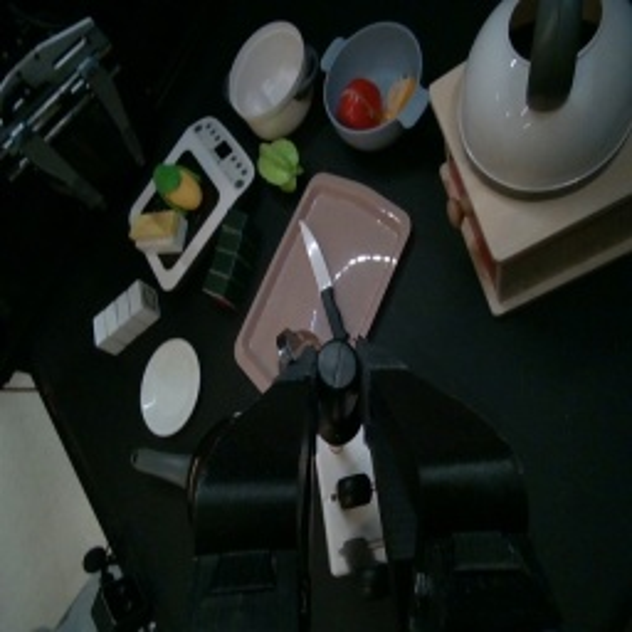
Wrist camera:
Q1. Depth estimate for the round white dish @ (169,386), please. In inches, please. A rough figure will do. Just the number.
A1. 21

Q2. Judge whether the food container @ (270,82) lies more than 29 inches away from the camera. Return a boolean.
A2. False

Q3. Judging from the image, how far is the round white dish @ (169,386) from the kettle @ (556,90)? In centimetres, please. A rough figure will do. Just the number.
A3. 49

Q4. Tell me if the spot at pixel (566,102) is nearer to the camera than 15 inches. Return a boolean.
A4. True

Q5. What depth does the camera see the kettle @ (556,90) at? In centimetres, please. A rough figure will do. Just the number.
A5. 23

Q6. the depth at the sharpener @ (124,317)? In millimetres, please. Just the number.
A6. 555

